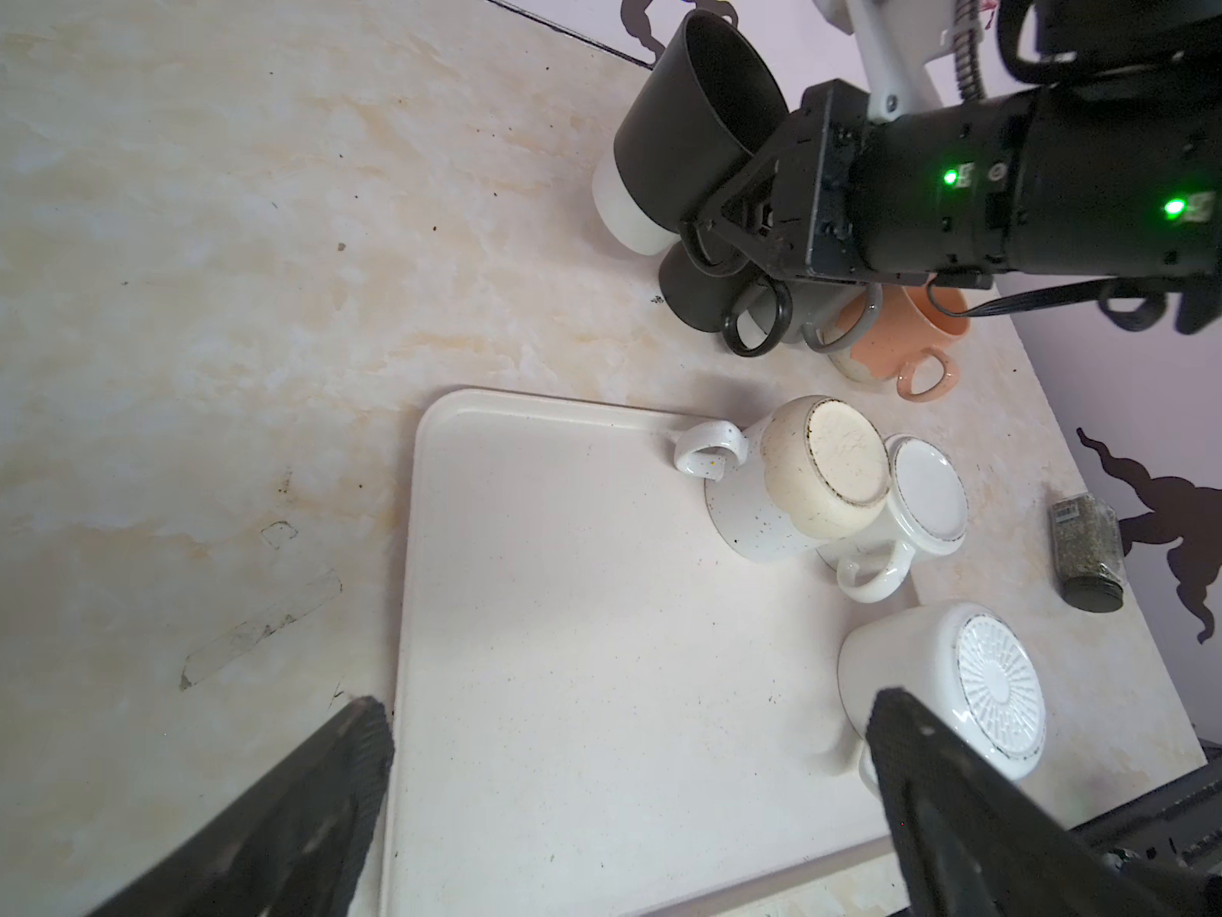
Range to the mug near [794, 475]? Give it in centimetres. 30.0 cm.
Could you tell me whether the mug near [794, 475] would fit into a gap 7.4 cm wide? No.
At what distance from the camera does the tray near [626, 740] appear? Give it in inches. 11.3 in.
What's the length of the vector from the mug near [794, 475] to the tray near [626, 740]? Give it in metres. 0.169 m.
